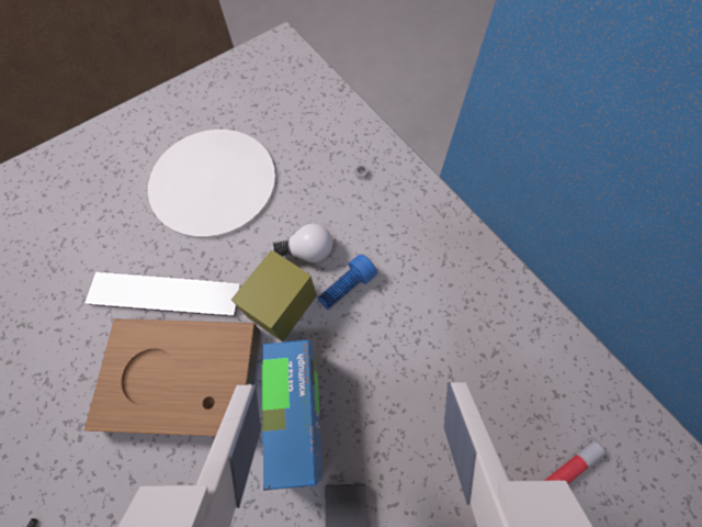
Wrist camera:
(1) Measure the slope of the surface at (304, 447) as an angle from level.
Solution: around 0 deg
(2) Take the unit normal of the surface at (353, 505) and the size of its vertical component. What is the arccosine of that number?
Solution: around 0 deg
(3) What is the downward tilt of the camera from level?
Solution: around 67 deg
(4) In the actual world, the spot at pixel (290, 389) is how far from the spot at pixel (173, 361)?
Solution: around 8 cm
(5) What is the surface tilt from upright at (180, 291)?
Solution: around 90 deg
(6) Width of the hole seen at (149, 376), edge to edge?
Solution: around 3 cm
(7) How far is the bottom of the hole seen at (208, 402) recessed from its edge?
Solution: around 1 cm
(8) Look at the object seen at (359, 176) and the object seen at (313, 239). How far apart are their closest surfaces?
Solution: around 5 cm
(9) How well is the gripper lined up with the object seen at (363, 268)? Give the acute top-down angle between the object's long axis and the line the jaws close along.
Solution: around 42 deg
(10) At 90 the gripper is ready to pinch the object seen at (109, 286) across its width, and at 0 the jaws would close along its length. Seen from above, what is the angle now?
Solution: around 6 deg
